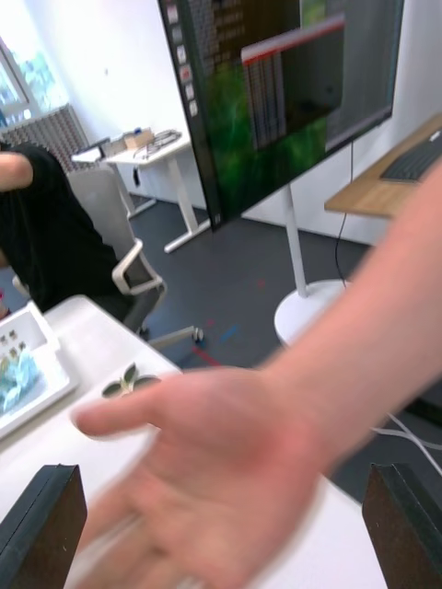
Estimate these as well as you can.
Prompt: Estimate the real-world distance between the spot at pixel column 109, row 202 and the spot at pixel column 22, row 67.
A) 3.61m
B) 2.19m
Response: A

Prompt: how far away is the spot at pixel column 368, row 400 from the camera in this shot
A) 0.05m
B) 0.19m
C) 0.10m
D) 0.37m
Response: B

Prompt: What's the z-distance of the spot at pixel column 63, row 74 from the camera?
A) 5.47m
B) 3.71m
Response: B

Prompt: Find the distance between the spot at pixel column 321, row 181 and the camera.
A) 6.07m
B) 2.15m
C) 3.61m
Response: B

